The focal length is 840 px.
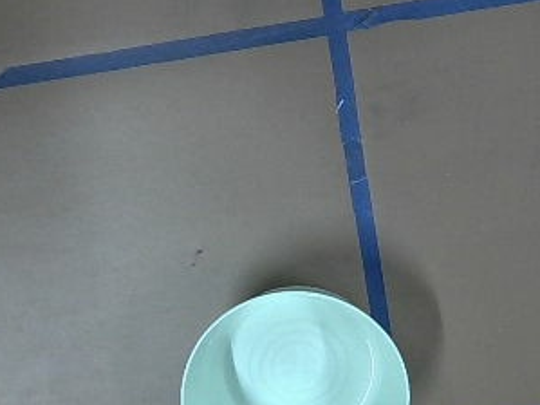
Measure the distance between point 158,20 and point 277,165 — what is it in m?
0.097

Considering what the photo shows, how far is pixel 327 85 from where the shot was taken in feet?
1.467

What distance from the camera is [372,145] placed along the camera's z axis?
0.452m

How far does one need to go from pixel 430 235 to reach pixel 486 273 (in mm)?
39

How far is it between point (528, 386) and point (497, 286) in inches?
2.52

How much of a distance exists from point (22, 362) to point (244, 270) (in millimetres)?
138

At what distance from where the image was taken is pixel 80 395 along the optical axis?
0.495 metres

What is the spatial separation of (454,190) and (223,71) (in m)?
0.140

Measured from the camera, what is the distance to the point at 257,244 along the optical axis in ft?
1.537

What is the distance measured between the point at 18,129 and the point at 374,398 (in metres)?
0.244

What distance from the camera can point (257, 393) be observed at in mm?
486

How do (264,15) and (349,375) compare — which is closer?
(264,15)

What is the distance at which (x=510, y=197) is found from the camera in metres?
0.452

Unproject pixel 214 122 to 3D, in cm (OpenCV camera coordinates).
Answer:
(-2.9, -4.3, 45.6)

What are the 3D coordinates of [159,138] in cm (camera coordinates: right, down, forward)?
(-5.8, -3.4, 46.0)

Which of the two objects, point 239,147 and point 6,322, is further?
point 6,322

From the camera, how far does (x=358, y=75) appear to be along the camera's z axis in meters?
0.444

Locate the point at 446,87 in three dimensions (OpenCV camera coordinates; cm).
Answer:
(9.4, -6.1, 44.2)

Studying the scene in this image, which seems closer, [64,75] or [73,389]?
[64,75]

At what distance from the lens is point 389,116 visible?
0.448 metres

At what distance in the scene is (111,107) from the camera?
458 mm
